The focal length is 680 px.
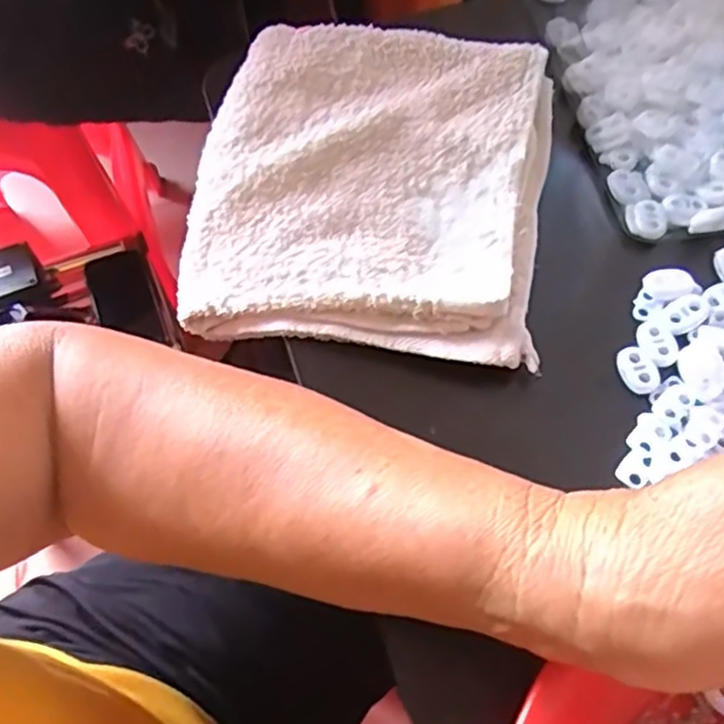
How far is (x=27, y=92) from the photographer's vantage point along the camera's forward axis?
2.530 feet

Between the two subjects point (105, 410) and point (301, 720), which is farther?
point (301, 720)

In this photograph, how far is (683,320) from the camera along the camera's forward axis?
1.020ft

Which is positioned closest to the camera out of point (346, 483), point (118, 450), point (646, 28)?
point (346, 483)

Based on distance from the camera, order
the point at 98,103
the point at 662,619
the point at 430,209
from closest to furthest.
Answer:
1. the point at 662,619
2. the point at 430,209
3. the point at 98,103

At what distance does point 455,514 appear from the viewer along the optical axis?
20.1 centimetres

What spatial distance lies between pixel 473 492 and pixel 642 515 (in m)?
0.048

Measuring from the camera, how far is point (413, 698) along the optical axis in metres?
0.253

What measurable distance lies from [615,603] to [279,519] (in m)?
0.107

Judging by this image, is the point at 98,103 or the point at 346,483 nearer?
the point at 346,483

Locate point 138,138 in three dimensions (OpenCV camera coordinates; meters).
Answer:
(-0.395, -0.395, 1.198)

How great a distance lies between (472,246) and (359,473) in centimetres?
14.6

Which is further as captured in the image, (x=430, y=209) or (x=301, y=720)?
(x=301, y=720)

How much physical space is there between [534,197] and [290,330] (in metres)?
0.141

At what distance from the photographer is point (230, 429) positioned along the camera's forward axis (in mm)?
241

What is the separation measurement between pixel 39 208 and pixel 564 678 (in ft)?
4.606

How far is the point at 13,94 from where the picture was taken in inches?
30.15

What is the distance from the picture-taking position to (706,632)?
16.0cm

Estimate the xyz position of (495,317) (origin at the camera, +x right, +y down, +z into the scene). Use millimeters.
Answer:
(59, -20, 303)

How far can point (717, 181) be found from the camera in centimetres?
34.3

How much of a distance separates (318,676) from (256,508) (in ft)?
0.824

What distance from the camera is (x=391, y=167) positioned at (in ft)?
1.141

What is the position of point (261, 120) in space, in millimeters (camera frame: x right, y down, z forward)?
(-53, -128, 360)
